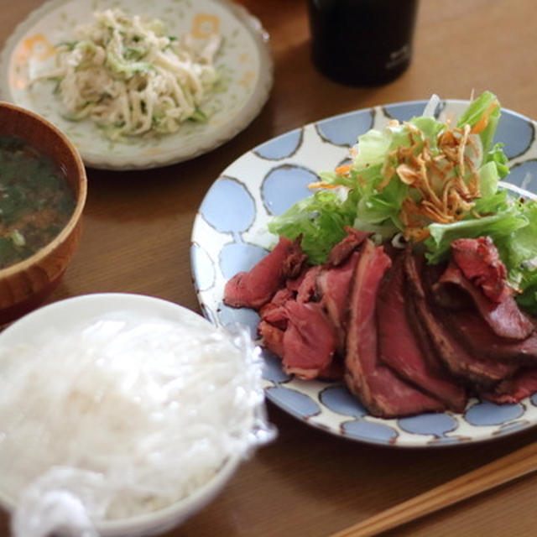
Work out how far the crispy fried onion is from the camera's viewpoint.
Looks like 25.6 inches.

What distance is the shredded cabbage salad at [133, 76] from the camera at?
That's 31.3 inches.

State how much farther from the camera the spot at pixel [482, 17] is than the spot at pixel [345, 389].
It's 9.8 inches deeper.

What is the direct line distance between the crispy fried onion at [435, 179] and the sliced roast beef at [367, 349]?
3.8 inches

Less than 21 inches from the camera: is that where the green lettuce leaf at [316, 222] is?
no

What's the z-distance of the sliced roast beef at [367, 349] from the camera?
It's 24.4 inches away.

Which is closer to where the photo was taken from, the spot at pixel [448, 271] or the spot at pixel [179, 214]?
The nearer one is the spot at pixel [448, 271].

